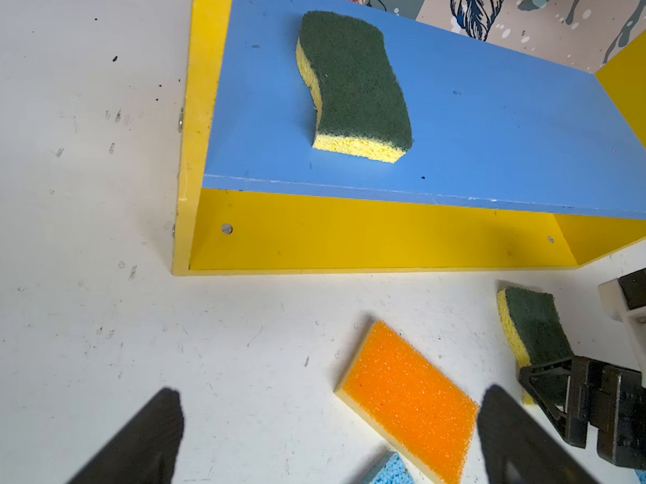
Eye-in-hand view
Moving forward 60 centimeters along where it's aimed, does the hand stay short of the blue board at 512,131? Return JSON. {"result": false}
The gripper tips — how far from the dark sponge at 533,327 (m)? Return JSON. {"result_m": 0.383}
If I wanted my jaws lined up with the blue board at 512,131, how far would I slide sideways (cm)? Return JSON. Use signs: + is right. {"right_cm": 17.5}
